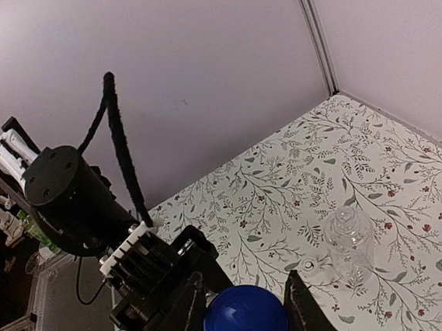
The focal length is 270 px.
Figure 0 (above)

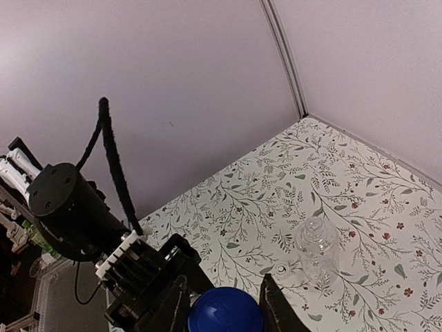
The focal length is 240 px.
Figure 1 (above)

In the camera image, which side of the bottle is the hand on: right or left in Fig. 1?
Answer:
left
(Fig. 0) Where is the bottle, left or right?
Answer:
right
